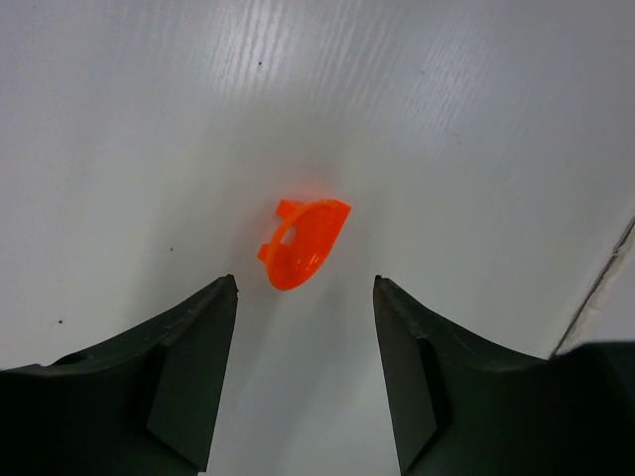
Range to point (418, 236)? about 21.0 cm
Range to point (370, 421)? about 24.7 cm
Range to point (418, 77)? about 18.4 cm
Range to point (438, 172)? about 20.0 cm
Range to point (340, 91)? about 18.1 cm
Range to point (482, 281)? about 22.5 cm
